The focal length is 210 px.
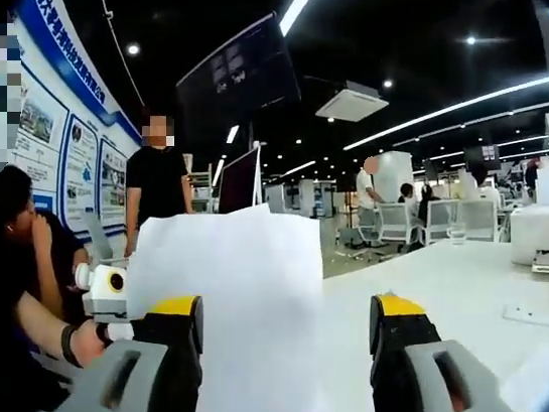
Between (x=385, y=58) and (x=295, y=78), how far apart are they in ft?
8.32

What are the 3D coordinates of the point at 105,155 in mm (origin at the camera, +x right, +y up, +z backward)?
(-2140, 616, -1990)

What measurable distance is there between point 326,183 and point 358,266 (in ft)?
8.10

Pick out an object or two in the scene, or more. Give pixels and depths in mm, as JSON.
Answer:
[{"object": "white table", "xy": [446, 291], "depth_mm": 313}]

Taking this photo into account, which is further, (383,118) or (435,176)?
(383,118)

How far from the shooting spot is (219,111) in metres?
0.71

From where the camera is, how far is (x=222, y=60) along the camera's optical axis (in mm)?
637

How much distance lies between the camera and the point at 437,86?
2247 millimetres

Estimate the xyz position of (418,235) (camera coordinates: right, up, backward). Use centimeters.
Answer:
(184.7, -38.7, -226.9)

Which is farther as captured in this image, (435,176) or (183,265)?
(435,176)

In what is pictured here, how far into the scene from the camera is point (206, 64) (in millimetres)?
686

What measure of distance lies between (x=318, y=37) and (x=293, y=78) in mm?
2052

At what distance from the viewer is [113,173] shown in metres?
2.28

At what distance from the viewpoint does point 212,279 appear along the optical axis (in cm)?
17.8

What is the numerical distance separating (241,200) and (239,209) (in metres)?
0.03

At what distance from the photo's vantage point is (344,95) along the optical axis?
256.6 centimetres

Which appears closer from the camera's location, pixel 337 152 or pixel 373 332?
pixel 373 332

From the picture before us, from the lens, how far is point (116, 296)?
0.19 meters
